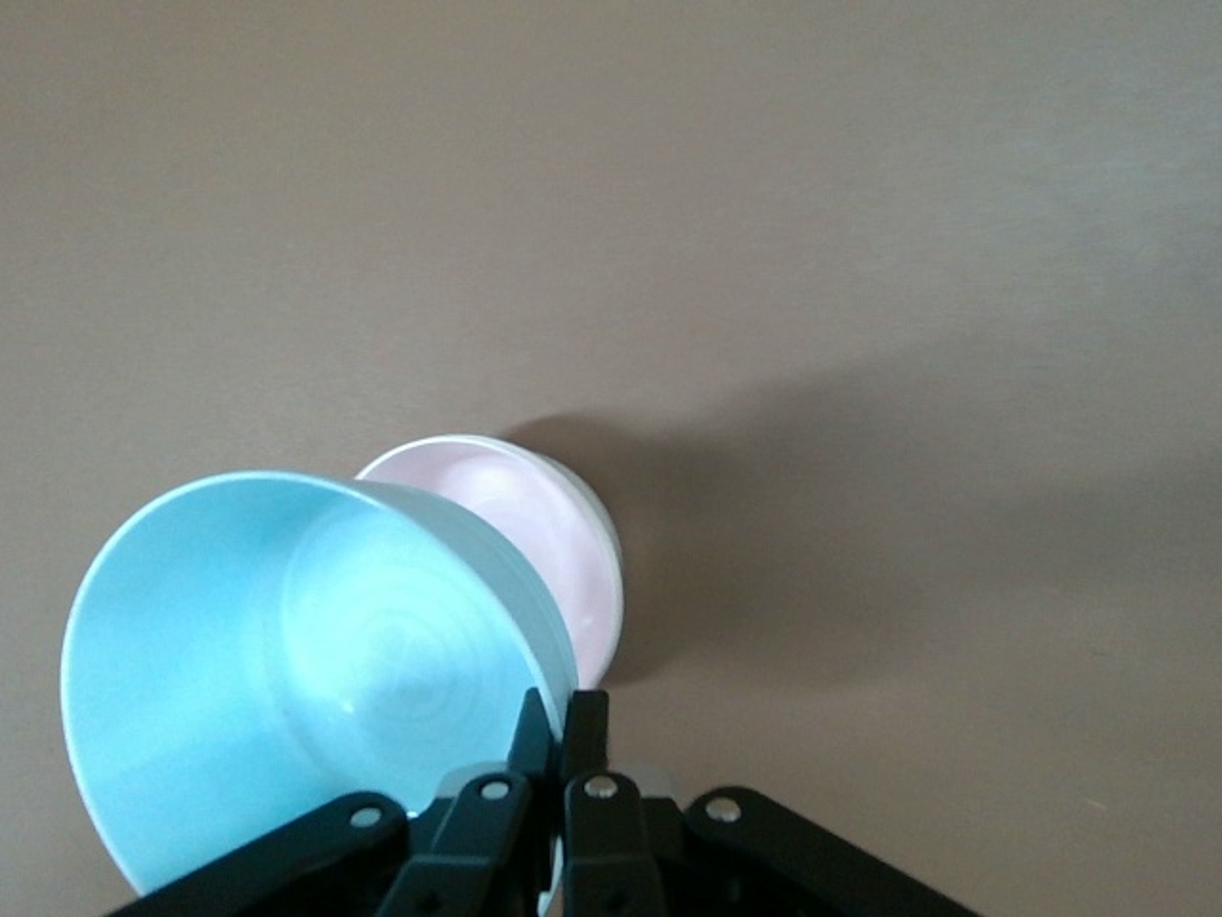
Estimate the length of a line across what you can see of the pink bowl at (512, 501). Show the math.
Physical size ≈ 10.5 cm
Edges: (426, 438), (621, 621)
Apparent size = √((621 − 426)² + (621 − 438)²) = 267 px
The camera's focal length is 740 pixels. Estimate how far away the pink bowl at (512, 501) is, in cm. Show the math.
Depth = focal length × physical size ÷ apparent size = 740 × 10.5 ÷ 267 = 29.1 cm
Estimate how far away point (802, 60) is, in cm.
26.3
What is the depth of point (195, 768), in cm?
17.6
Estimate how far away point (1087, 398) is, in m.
0.26
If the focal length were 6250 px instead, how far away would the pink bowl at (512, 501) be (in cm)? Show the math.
Depth = focal length × physical size ÷ apparent size = 6250 × 10.5 ÷ 267 = 245.8 cm
